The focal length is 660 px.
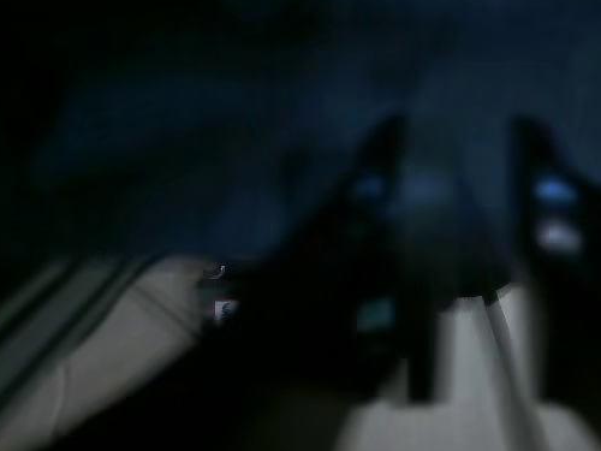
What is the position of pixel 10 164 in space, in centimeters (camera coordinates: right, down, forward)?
(-7.7, -1.7, 20.9)

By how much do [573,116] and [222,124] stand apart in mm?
103

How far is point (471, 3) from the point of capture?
178 millimetres

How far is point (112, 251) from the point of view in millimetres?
218

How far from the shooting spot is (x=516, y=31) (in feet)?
0.590

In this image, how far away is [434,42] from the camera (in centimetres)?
18.4

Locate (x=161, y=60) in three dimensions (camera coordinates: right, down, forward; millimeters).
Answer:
(-35, -45, 193)

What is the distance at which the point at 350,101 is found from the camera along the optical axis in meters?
0.193

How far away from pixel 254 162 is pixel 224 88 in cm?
2.3

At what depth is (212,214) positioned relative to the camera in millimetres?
211

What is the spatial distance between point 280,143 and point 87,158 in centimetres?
5.3

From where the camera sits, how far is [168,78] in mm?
195

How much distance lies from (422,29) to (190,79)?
65 millimetres

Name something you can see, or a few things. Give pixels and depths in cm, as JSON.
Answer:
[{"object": "blue-grey fabric", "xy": [543, 23], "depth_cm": 17.8}]

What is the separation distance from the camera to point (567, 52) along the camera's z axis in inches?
7.12
